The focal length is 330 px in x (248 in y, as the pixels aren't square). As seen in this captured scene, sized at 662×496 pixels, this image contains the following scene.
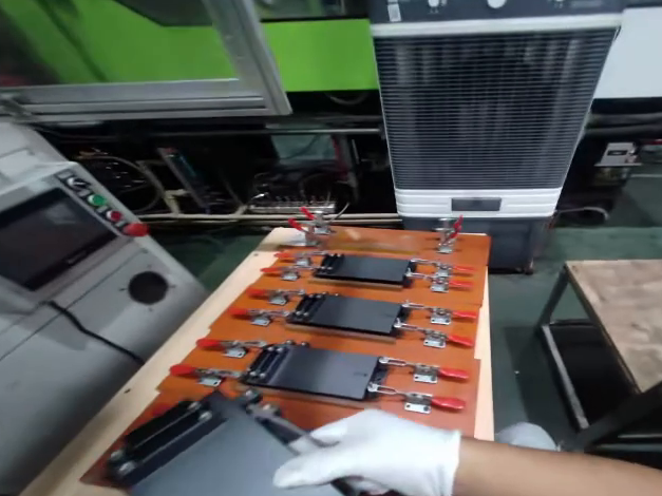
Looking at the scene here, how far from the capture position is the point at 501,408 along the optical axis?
0.920 metres

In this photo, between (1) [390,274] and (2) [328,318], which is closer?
(2) [328,318]

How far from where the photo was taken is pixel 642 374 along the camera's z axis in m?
0.473

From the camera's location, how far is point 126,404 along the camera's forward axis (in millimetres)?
627

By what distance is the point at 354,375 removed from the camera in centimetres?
49.3

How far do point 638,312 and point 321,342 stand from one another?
0.705 m

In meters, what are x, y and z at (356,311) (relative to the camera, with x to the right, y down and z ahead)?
(0.047, 0.155, 0.611)

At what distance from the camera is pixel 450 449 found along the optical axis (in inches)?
8.21

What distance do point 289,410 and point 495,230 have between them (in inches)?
40.50

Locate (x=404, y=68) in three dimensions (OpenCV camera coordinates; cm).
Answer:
(19.9, -62.1, 92.7)

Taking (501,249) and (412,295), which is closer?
(412,295)

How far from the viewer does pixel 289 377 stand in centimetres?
51.6

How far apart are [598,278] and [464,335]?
48.3cm

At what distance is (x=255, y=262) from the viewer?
905 mm

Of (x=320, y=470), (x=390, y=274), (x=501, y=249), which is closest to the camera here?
(x=320, y=470)

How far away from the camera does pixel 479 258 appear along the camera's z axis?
722 mm

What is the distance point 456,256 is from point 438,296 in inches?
6.75

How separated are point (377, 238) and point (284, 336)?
16.05 inches

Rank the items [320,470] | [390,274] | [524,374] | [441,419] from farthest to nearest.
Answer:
[524,374], [390,274], [441,419], [320,470]

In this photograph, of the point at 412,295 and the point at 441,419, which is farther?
the point at 412,295

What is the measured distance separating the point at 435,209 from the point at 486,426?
96.4cm

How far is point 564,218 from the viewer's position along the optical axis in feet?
5.202

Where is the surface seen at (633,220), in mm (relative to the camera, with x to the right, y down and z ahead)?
(1666, -226, 1526)
